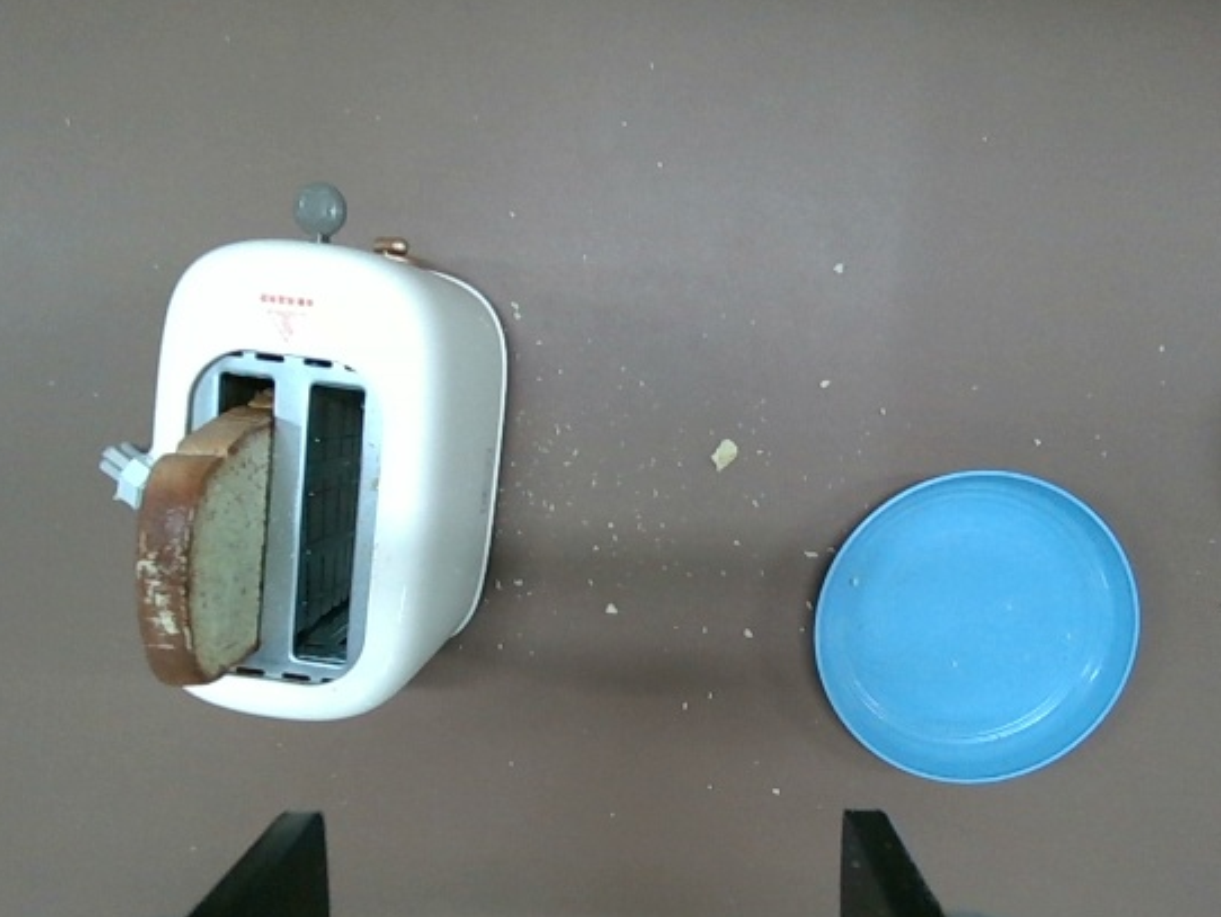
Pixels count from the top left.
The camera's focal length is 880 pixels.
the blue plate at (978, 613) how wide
approximately 19.6 centimeters
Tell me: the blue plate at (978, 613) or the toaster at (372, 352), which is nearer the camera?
the toaster
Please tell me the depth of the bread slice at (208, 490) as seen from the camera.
approximately 33.4 centimeters
